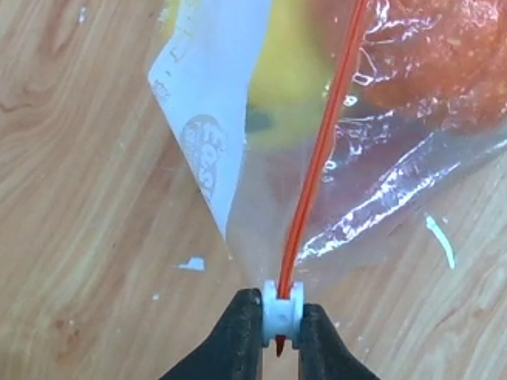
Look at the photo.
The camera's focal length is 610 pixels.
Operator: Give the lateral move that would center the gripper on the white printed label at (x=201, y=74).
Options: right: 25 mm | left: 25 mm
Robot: left: 25 mm
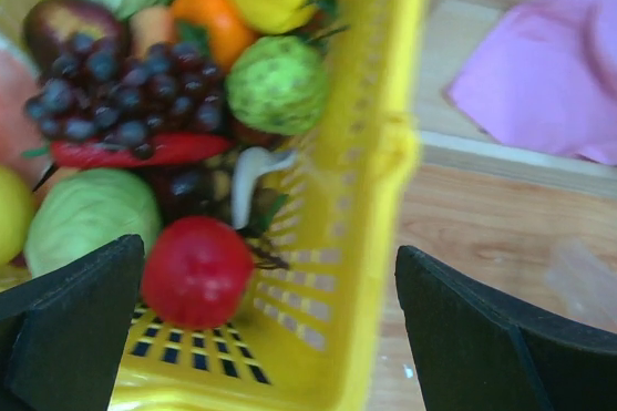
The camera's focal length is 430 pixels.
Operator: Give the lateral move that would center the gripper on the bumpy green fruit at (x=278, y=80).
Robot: right: 3 mm
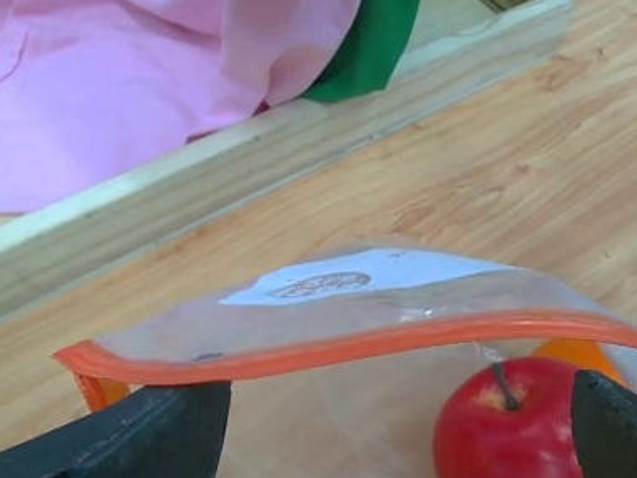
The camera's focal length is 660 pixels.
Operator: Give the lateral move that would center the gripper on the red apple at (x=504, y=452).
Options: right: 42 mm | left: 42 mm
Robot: right: 42 mm
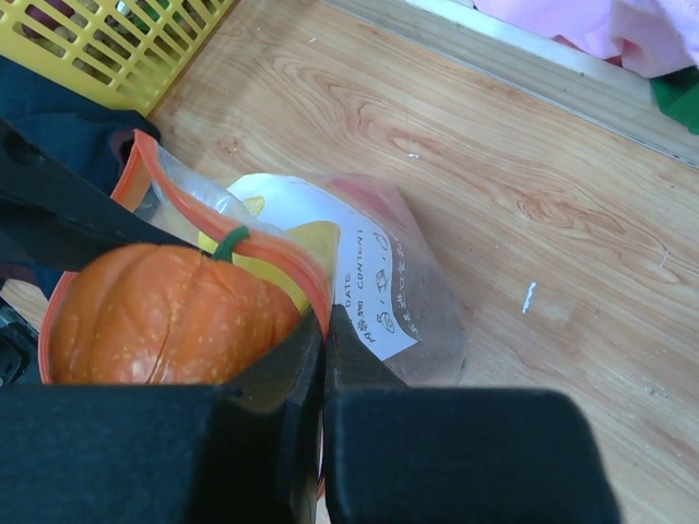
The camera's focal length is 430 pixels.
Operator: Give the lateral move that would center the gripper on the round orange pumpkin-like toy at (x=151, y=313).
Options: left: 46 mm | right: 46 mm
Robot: left: 46 mm
